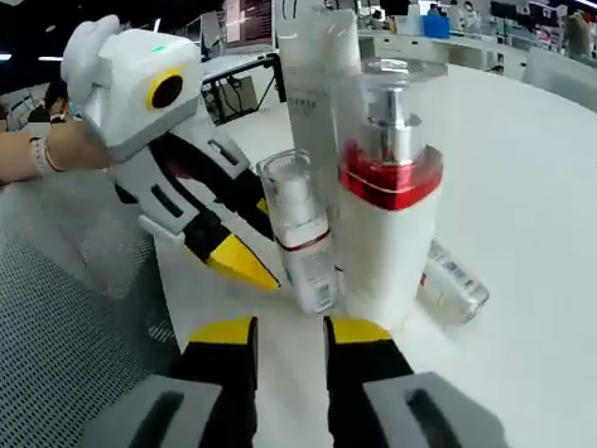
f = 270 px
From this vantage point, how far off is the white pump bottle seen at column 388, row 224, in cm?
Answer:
10.1
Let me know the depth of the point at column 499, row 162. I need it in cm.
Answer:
28.9
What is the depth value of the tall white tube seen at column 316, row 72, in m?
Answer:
0.107
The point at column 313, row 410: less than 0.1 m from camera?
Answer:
no
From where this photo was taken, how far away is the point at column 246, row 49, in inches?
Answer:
24.8
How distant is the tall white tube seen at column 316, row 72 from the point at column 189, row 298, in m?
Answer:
0.208
